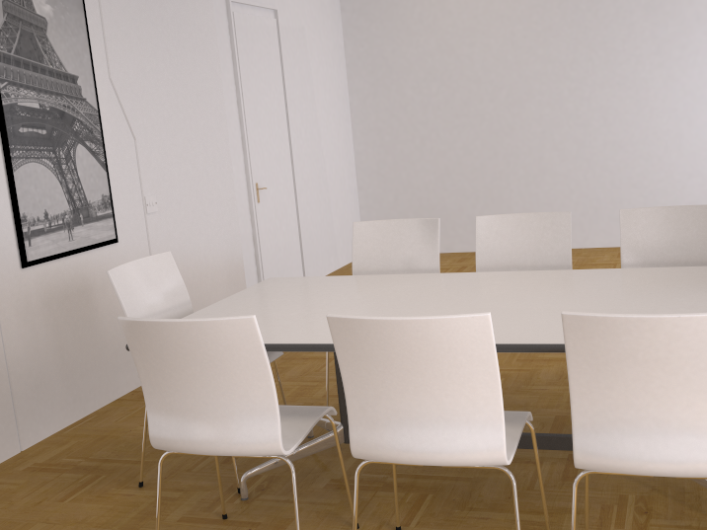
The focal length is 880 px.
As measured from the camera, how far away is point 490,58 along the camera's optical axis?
27.9 feet

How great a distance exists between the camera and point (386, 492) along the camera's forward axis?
11.4 ft

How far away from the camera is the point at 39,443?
14.6 ft

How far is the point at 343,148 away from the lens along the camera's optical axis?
351 inches

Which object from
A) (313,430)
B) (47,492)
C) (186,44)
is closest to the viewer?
(47,492)

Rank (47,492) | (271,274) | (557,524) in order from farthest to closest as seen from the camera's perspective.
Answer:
(271,274) > (47,492) > (557,524)

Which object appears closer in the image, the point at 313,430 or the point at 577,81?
the point at 313,430

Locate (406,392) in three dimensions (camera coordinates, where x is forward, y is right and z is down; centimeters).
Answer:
(250, 15, 36)

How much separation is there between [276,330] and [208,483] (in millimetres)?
904

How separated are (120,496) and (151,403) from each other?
1.04 metres

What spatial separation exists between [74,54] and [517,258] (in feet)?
8.57

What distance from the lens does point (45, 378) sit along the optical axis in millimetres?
4543

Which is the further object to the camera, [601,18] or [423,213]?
[423,213]

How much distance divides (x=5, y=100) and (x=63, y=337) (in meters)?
1.24

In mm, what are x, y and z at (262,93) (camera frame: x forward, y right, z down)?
(7201, -746, -1407)

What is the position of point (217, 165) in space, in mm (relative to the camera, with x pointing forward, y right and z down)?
(6220, -956, -704)

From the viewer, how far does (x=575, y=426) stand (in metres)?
2.38

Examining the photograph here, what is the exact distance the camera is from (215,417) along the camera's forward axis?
2750 millimetres

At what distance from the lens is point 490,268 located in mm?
4326

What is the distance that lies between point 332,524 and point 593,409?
129 cm

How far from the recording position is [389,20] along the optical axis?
879 cm

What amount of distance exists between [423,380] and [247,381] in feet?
1.86
